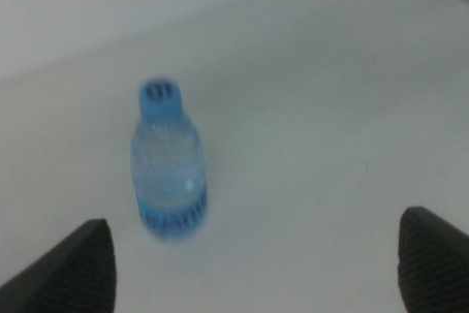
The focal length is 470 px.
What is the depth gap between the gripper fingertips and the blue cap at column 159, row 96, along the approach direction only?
225 millimeters.
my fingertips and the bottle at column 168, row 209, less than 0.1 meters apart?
No.
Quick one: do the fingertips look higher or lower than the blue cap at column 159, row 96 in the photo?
Lower.
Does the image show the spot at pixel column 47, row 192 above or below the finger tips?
Above.
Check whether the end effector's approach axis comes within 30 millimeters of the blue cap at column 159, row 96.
No.
